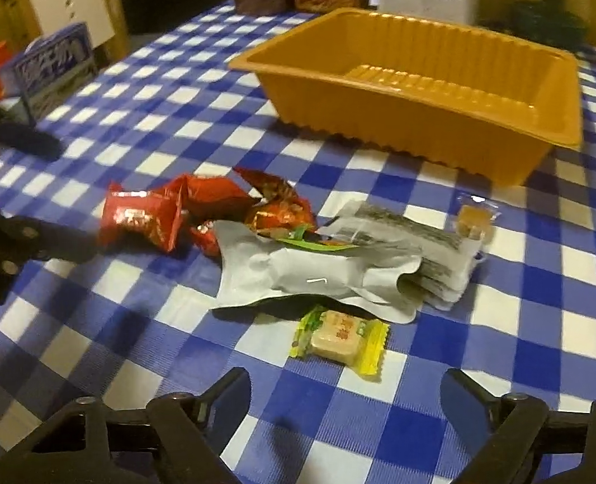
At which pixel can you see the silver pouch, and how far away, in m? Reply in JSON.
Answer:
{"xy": [312, 274], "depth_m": 0.212}

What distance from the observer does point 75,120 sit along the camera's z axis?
16.39 inches

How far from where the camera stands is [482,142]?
0.858 ft

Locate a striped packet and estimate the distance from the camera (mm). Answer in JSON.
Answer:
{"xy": [414, 236], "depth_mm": 223}

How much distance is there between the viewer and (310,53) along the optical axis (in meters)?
0.397

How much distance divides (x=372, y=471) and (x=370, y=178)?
8.05 inches

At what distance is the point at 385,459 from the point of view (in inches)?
6.34

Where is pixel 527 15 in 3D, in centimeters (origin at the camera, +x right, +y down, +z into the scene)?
(31.5, -33.7, 47.2)

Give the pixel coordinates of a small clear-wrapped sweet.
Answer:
(477, 219)

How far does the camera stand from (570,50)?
47.0cm

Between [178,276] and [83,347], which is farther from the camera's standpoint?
[178,276]

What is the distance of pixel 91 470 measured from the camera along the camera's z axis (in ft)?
0.189

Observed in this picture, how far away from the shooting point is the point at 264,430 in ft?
0.578

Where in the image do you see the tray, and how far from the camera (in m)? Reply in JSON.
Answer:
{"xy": [402, 112], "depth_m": 0.282}

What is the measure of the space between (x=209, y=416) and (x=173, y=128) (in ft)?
1.097

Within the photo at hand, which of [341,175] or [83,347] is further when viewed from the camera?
[341,175]

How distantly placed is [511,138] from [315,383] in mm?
197

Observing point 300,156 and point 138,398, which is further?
point 300,156

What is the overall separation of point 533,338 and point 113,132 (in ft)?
1.310

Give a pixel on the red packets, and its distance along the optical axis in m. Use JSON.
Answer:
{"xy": [167, 213], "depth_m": 0.259}

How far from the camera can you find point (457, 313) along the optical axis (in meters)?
0.211

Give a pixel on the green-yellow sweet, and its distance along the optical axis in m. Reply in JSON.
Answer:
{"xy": [340, 338], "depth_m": 0.196}

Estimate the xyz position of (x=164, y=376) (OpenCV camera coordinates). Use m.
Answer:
(-0.070, 0.067, 0.199)
